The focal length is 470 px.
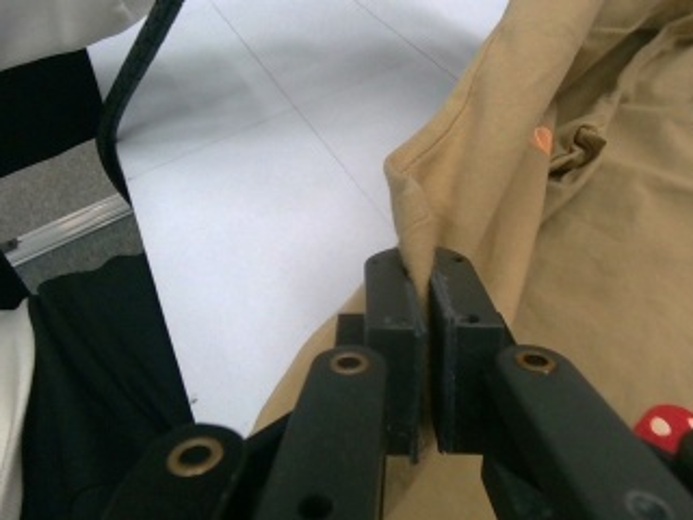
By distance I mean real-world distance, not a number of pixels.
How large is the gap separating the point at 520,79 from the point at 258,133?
0.586 feet

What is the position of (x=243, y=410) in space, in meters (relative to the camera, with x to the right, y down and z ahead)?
(-0.039, 0.058, 0.183)

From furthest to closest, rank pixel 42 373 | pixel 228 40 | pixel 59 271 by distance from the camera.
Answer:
pixel 59 271, pixel 228 40, pixel 42 373

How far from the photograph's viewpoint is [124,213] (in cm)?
119.9

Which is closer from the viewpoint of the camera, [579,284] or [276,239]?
[579,284]

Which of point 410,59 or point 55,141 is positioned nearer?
point 410,59

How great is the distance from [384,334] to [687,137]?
0.727 ft

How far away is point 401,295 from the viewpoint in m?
0.088

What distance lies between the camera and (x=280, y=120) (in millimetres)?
289

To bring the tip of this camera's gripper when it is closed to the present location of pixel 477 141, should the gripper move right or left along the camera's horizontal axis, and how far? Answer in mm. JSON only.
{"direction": "right", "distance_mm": 21}

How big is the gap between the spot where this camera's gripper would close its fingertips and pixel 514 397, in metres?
0.051

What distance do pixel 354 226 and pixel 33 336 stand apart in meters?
0.228

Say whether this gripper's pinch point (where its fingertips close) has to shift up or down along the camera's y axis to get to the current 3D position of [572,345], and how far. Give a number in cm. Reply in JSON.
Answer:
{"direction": "down", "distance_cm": 2.5}

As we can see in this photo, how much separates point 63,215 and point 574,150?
132.2 cm

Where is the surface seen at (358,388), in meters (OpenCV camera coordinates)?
(0.002, 0.018, 0.066)

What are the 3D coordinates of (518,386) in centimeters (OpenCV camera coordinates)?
(2.4, 1.8, 6.4)

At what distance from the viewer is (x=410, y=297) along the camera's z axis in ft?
0.290

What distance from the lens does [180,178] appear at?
0.885ft

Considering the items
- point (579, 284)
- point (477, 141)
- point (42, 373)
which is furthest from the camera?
point (42, 373)

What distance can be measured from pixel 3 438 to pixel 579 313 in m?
0.292

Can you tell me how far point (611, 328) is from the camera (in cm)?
17.1

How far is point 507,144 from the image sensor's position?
127mm

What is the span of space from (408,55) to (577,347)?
0.225m

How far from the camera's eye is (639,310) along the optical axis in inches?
6.82

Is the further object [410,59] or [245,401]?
[410,59]

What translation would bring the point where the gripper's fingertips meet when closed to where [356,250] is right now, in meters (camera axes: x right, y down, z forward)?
(-0.010, -0.011, 0.108)

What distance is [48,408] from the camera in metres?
0.275
